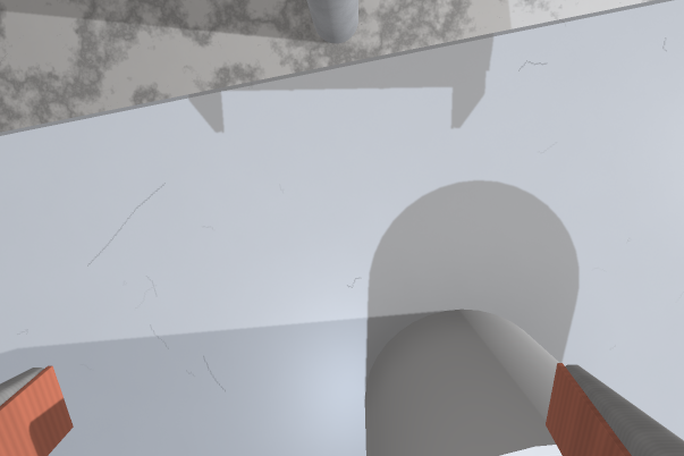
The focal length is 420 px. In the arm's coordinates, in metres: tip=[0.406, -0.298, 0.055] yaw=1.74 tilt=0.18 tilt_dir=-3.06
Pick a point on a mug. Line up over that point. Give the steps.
Mug: at (463, 429)
Where the gripper would land: (337, 269)
Error right in the picture ≈ 0.037 m
Error up in the picture ≈ -0.025 m
Picture right, in the arm's axes = (cos(yaw), sin(yaw)) = (cos(1.74), sin(1.74)) = (-0.168, 0.986)
Picture up, in the arm's axes = (-sin(yaw), cos(yaw)) = (-0.986, -0.168)
Move = error right · picture right + error up · picture up = 0.037 · (-0.168, 0.986) + (-0.025) · (-0.986, -0.168) = (0.018, 0.041) m
Goal = tip + move = (0.406, -0.298) + (0.018, 0.041) = (0.424, -0.257) m
Length of the move = √(0.018² + 0.041²) = 0.045 m
Lined up before moving (within 0.02 m)? 0.045 ≥ 0.02, so no
